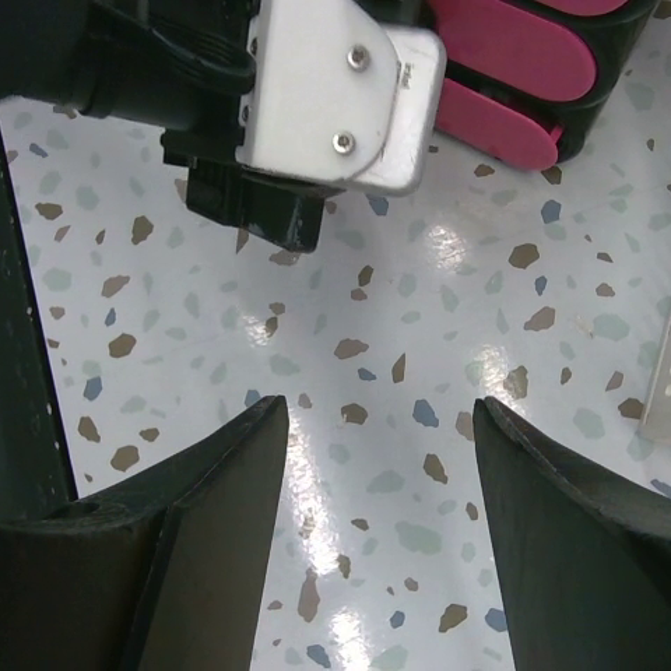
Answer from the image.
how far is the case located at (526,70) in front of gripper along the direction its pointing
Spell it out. Eighteen centimetres
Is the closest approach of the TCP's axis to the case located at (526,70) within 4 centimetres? No
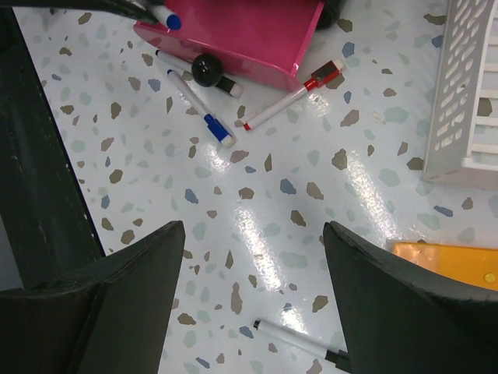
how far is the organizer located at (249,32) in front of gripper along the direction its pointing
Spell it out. Twenty-four centimetres
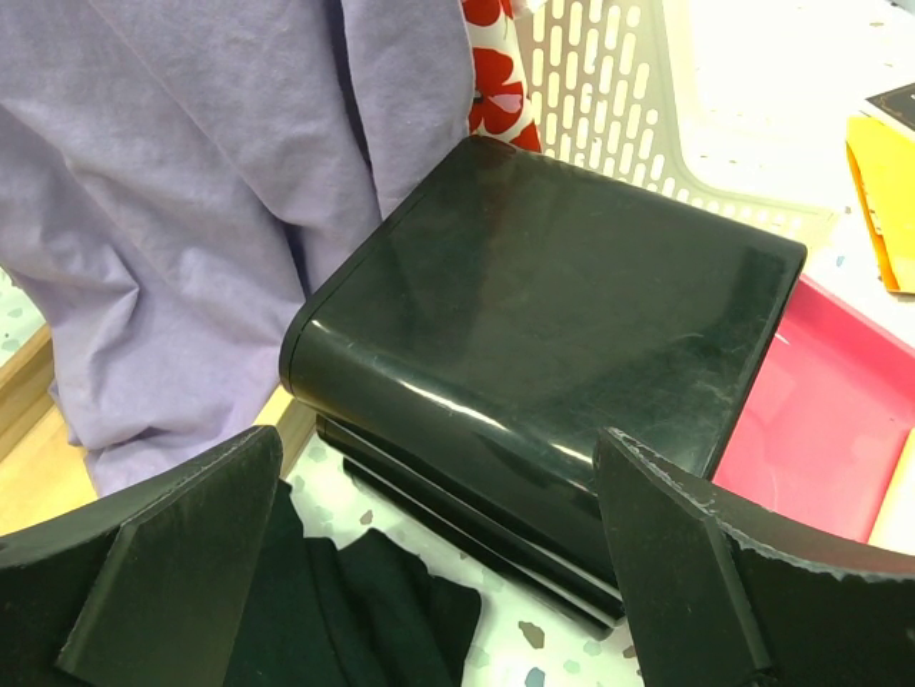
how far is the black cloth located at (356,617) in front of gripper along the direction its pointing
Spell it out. One centimetre
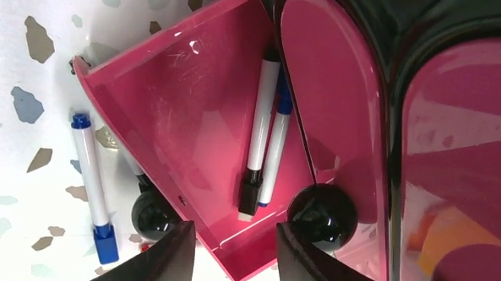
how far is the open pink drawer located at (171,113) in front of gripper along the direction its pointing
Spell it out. Six centimetres
